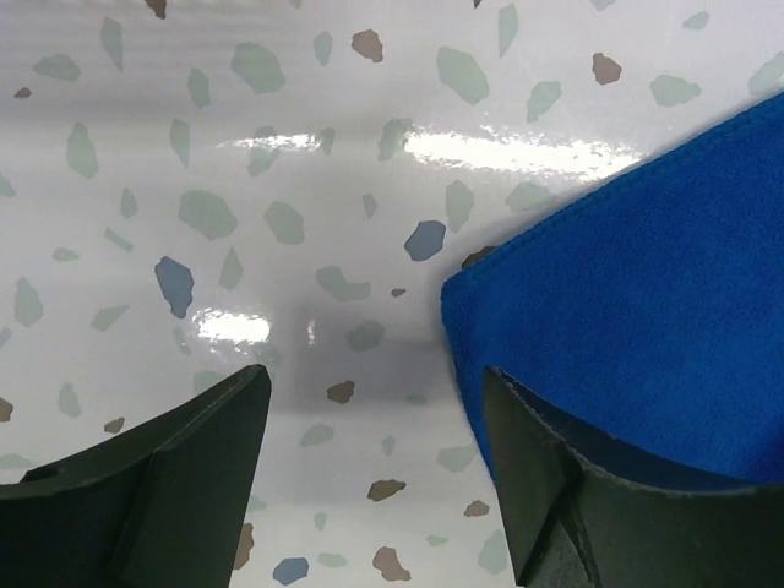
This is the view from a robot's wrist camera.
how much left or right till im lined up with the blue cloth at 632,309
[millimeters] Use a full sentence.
The sideways correction needed to align the end effector with the blue cloth at 632,309 is 93 millimeters to the right.

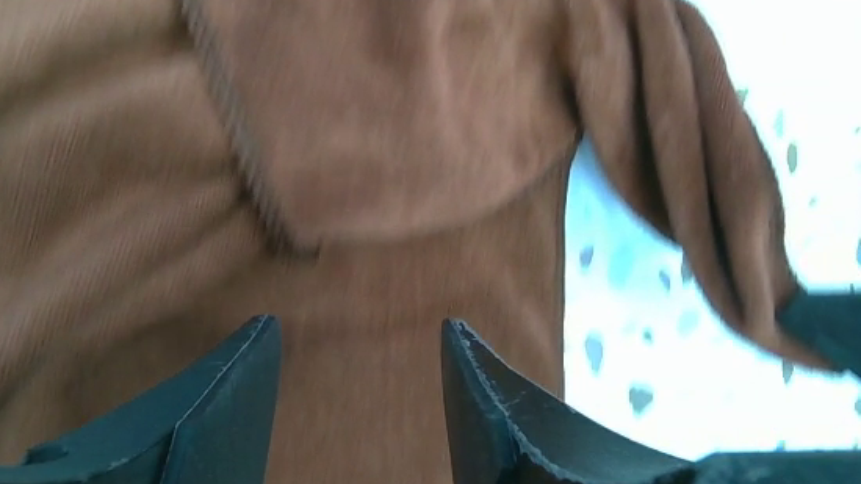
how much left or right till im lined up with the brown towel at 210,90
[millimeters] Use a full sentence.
The sideways correction needed to align the end effector with the brown towel at 210,90 is 44 millimeters to the left.

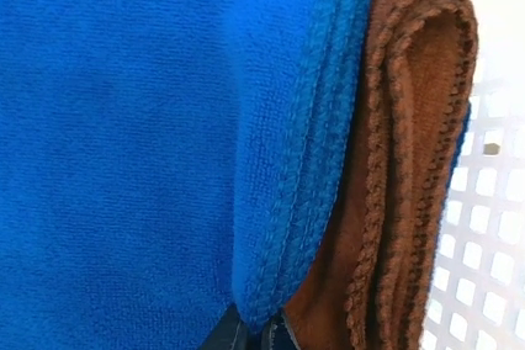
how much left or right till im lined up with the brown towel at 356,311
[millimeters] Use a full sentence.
The sideways correction needed to align the end effector with the brown towel at 356,311 is 27 millimeters to the right.

